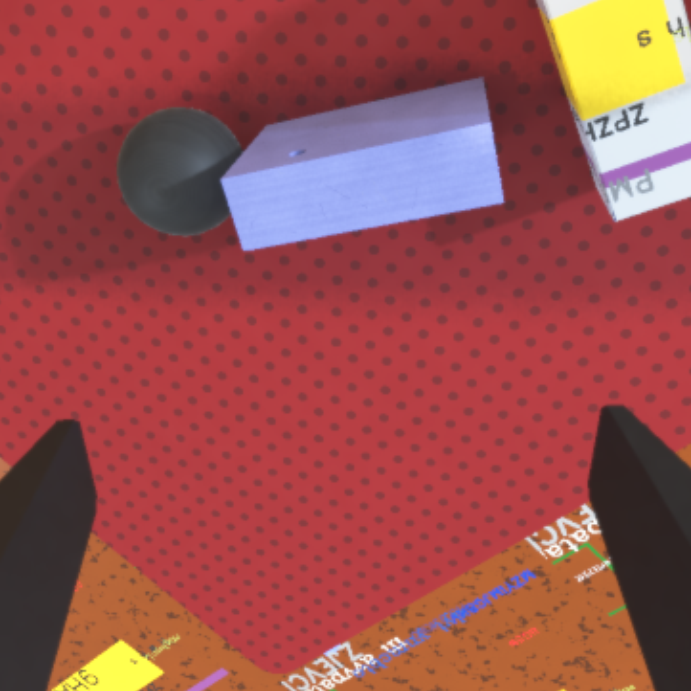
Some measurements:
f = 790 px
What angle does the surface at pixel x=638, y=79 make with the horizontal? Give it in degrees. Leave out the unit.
0
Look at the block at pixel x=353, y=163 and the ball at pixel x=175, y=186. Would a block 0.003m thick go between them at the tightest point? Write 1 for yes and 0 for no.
1
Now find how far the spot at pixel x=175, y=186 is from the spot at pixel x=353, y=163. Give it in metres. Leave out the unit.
0.063
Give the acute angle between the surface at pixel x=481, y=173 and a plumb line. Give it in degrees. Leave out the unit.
90
